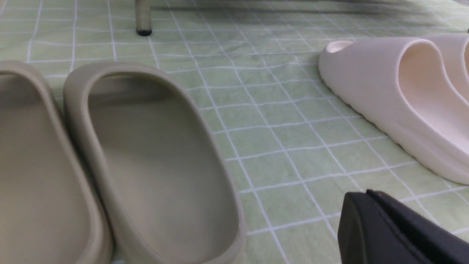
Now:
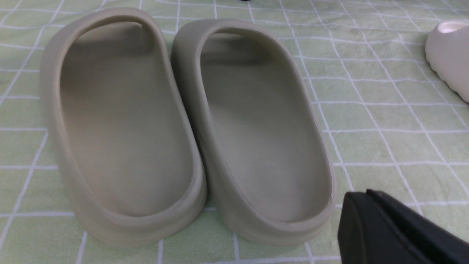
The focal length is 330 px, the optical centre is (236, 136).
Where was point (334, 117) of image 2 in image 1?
[242, 143]
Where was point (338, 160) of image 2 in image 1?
[249, 186]
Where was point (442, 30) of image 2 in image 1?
[330, 50]
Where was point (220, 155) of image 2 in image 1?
[119, 206]
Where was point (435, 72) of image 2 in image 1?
[329, 88]
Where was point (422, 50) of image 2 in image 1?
[316, 69]
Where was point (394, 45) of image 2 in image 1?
[291, 67]
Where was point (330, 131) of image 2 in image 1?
[240, 158]
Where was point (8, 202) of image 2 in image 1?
out of view
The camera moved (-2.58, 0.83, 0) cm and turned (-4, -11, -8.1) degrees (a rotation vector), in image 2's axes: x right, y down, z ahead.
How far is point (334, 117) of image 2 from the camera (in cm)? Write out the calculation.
In image 1: (242, 143)
Lens distortion: small
Without the rotation = (242, 143) rotated by (4, 11, 8.1) degrees = (307, 125)
Shift in x = 307 - 334 = -27 px
Pixels from centre = 307 - 236 = 71 px
Depth = (focal length * move right - pixels from centre * move ahead) / shift = (330 * (-2.58) - 71 * 0) / (-27) = (-851.4 - 0) / (-27) = -851.4 / (-27) = 31.5 cm
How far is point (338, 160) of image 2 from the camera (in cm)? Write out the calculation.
In image 1: (249, 186)
Lens distortion: small
Without the rotation = (249, 186) rotated by (4, 11, 8.1) degrees = (307, 169)
Shift in x = 307 - 338 = -31 px
Pixels from centre = 307 - 236 = 71 px
Depth = (focal length * move right - pixels from centre * move ahead) / shift = (330 * (-2.58) - 71 * 0) / (-31) = (-851.4 - 0) / (-31) = -851.4 / (-31) = 27.5 cm
